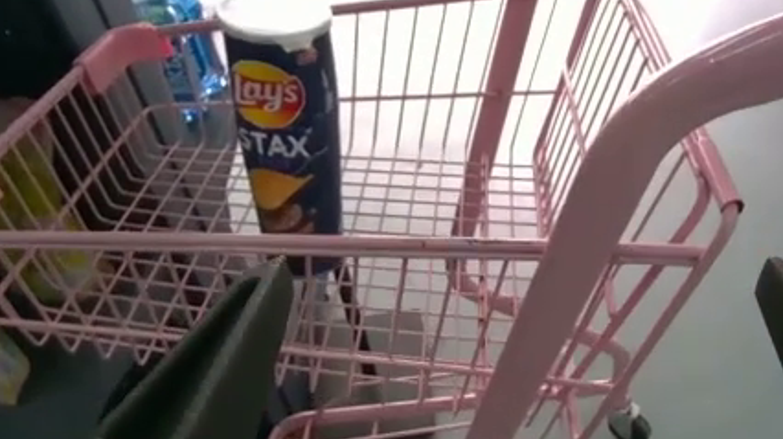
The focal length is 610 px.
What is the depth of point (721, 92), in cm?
20.1
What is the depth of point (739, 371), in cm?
112.6
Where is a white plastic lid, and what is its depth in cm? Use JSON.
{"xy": [276, 17], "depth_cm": 36.4}
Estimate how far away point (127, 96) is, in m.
0.553
